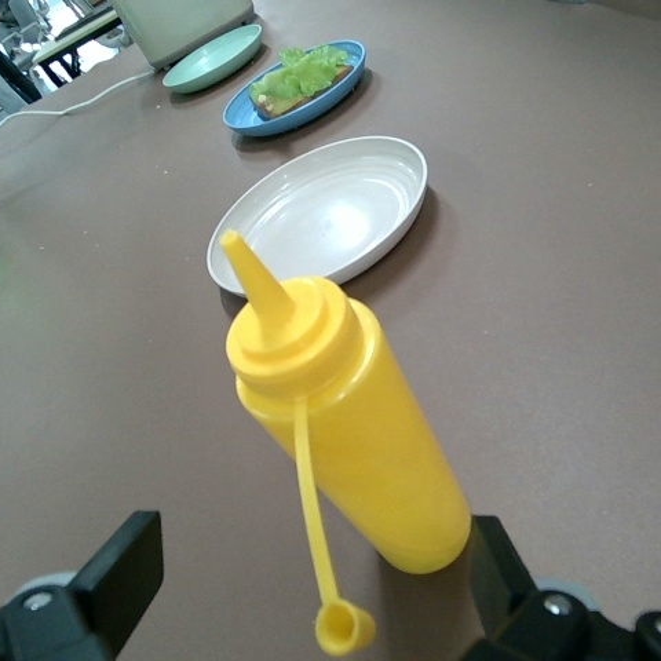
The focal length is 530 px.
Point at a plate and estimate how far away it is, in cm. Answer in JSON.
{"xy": [329, 212], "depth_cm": 46.3}
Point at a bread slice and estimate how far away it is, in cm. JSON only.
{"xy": [271, 109], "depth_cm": 61.9}
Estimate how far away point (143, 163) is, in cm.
76.4
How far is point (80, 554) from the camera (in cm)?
32.5
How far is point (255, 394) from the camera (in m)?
0.150
